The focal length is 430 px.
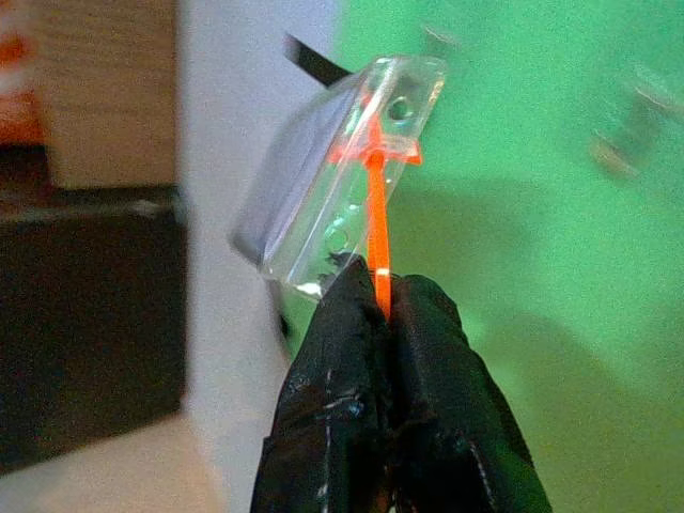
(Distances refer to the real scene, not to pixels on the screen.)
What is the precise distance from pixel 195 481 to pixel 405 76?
3.039 ft

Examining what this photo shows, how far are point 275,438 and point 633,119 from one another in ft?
0.50

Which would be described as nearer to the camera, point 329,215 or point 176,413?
point 329,215

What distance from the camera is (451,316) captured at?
84mm

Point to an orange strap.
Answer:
(377, 230)

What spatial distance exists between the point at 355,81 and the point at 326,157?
23 mm

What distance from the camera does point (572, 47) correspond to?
0.520 feet

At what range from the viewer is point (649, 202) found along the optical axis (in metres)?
0.15

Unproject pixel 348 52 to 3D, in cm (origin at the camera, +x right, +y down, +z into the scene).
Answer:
(0.5, -13.0, 28.0)

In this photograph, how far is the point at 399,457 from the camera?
61 mm

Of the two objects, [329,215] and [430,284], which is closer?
[430,284]

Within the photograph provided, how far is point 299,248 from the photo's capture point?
0.396 ft

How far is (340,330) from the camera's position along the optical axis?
0.229 ft

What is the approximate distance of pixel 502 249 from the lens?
0.20 meters

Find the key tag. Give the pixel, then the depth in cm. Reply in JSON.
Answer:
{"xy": [343, 176], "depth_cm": 11.7}

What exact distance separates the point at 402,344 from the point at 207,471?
0.93 m

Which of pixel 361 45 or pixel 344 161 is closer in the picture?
pixel 344 161

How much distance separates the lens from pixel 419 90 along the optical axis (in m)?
0.12

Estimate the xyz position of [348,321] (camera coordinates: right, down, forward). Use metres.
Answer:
(0.001, 0.011, 0.072)
